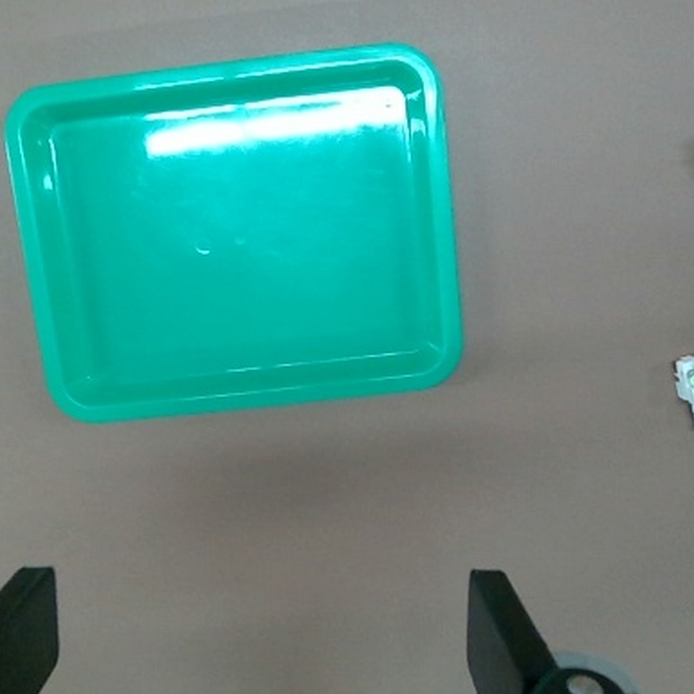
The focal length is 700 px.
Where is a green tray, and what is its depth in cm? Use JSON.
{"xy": [237, 222], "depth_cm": 56.3}
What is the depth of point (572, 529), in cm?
60.5
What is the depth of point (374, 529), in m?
0.609
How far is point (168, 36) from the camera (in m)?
0.542
